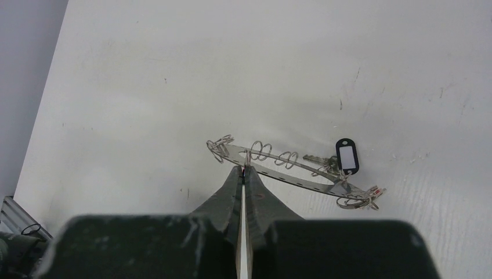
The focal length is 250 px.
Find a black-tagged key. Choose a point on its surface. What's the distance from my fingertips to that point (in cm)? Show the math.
Where the fingertips would meet: pixel (244, 171), depth ≈ 14.9 cm
Black-tagged key: pixel (347, 158), depth ≈ 29.7 cm
Ahead = object depth - fingertip depth = 29.7 - 14.9 = 14.8 cm
Right of the fingertips ≈ 12.2 cm
Down from the fingertips ≈ 0.2 cm
Total distance = √(ahead² + right² + down²) = √(14.8² + 12.2² + 0.2²) = 19.2 cm
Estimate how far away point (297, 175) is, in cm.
32.5
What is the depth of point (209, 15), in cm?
43.9
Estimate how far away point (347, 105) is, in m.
0.307
